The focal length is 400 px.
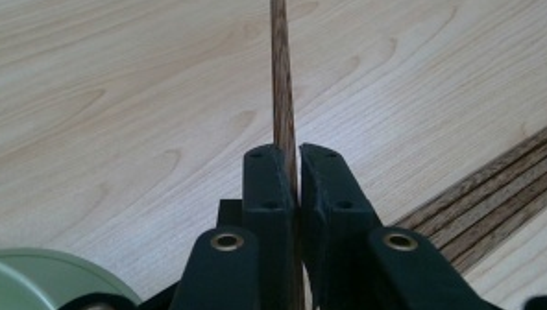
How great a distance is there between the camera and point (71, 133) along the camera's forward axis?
220 millimetres

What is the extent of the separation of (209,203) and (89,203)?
0.06 m

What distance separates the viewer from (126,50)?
25.5 centimetres

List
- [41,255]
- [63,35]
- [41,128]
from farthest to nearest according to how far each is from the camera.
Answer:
[63,35] > [41,128] > [41,255]

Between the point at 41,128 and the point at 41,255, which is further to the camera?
the point at 41,128

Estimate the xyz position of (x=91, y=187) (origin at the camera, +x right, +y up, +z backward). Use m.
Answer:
(-0.095, -0.017, -0.204)

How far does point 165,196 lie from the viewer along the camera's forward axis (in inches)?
8.08

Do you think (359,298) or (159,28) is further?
(159,28)

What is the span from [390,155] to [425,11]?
132 millimetres

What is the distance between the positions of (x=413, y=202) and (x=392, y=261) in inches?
6.21

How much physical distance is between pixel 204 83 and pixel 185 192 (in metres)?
0.07

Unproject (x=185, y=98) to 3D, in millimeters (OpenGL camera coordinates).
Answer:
(-53, 34, -239)

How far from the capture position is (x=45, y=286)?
0.17m

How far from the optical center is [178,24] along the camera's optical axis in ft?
0.89

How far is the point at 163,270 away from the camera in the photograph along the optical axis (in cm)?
18.6

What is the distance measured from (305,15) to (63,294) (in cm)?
22.8

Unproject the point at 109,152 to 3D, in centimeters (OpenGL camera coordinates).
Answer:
(-9.0, 0.2, -21.6)

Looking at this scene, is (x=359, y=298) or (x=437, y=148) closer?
(x=359, y=298)

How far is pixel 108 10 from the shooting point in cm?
27.4

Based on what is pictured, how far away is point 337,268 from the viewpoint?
0.08 m

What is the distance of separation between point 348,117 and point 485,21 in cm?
14.3

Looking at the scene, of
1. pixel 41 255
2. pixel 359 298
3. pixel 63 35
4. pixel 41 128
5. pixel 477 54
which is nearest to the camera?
pixel 359 298

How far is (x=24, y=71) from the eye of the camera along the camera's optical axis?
0.787 ft
